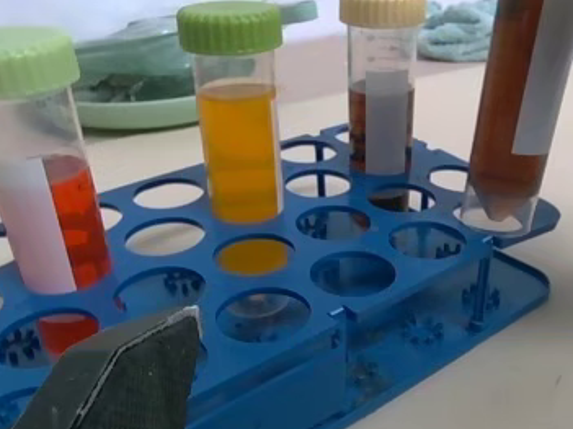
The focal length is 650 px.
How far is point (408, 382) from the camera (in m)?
0.224
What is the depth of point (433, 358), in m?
0.235
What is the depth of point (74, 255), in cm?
19.8
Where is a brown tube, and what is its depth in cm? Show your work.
Pixel: (521, 82)
Edges: (489, 52), (569, 64)
Apparent span = sqrt((569 - 489)^2 + (64 - 52)^2) = 81 px
True span ≈ 2.6 cm
Distance = focal length * true span / apparent span = 650 * 2.6 / 81 = 20.9 cm
